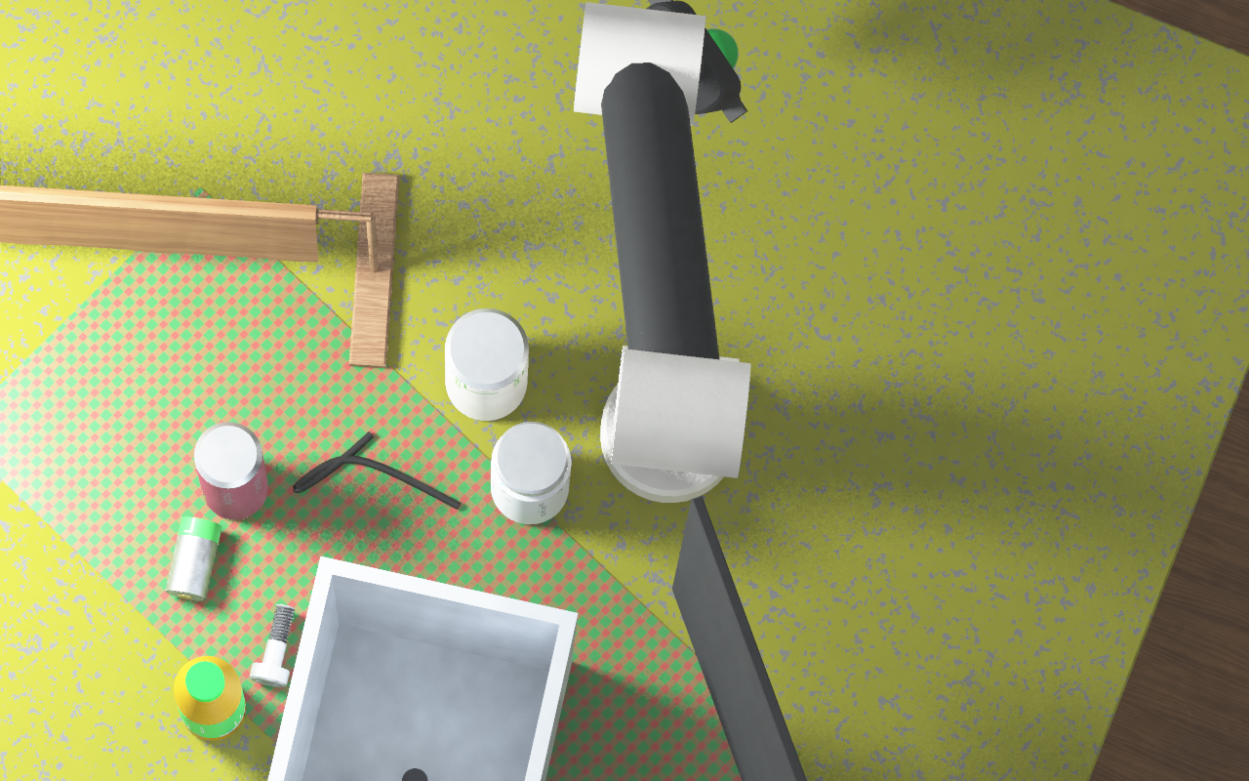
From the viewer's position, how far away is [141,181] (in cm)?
425.3

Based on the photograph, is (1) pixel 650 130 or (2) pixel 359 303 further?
(2) pixel 359 303

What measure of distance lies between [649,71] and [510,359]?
29.1 centimetres

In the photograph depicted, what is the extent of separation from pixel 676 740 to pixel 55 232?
637 mm

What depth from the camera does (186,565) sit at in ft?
13.615

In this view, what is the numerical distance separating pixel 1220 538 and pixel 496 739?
1.119m

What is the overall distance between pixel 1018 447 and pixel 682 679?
33.3 cm

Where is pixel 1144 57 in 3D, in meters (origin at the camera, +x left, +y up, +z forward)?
(-0.428, 0.274, 4.302)

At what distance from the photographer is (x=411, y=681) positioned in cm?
416.5

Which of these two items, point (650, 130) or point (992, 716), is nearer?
point (650, 130)

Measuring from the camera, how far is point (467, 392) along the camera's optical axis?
4.128m

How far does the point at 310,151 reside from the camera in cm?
426.2

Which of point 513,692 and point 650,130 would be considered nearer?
point 650,130

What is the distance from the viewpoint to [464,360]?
13.462ft

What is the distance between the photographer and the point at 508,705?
4163mm

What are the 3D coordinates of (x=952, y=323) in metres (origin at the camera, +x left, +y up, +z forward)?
(-0.267, 0.054, 4.247)

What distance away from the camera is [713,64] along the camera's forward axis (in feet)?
13.440

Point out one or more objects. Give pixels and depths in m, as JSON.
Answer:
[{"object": "bolt", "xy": [274, 651], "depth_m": 4.147}]
